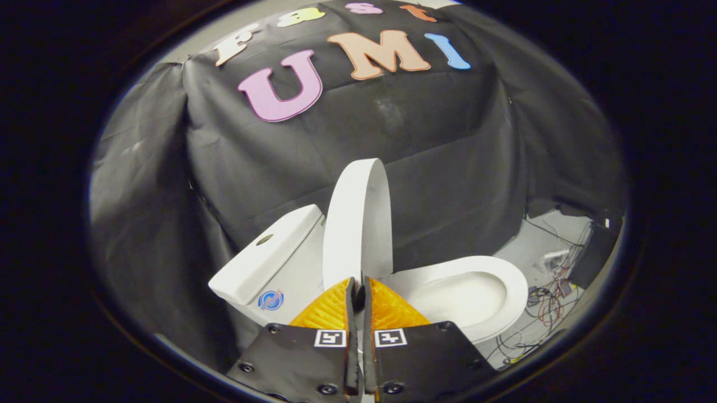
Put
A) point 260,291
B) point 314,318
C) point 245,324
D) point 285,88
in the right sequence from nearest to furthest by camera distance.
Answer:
point 314,318
point 260,291
point 245,324
point 285,88

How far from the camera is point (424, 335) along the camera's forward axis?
6.0 centimetres

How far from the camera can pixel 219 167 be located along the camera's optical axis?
0.511 m

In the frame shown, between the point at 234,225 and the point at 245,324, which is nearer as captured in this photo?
the point at 245,324

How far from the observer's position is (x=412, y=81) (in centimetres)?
52.6

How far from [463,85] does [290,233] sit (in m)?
0.939

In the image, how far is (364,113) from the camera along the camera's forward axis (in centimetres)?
56.4

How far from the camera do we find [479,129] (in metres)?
0.647

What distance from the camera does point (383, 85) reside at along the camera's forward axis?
526 mm

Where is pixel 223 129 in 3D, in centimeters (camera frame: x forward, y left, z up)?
(48.1, 52.8, 34.9)

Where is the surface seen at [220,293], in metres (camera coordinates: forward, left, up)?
(0.207, 0.241, -0.165)

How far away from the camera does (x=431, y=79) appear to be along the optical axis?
527 mm

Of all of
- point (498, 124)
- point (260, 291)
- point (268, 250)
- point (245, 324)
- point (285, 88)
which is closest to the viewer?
point (260, 291)

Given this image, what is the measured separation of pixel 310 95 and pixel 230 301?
697 millimetres

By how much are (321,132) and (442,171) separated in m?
0.495

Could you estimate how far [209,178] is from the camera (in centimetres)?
50.1

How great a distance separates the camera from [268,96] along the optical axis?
1.547ft

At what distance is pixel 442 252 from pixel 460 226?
162 millimetres

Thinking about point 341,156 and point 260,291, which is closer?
point 260,291

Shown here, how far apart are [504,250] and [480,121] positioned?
76.1 cm

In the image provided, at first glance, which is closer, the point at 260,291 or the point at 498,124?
the point at 260,291

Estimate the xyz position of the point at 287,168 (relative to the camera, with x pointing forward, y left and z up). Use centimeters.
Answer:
(58.3, 25.9, 16.2)

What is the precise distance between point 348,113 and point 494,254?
1025 mm
